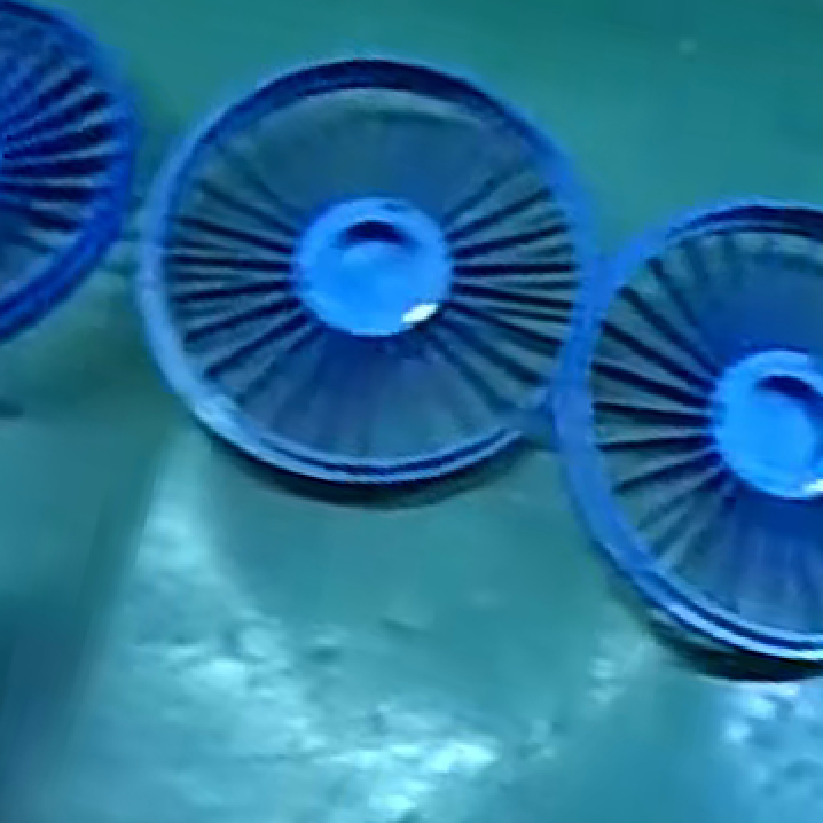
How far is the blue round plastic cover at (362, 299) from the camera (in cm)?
35.1
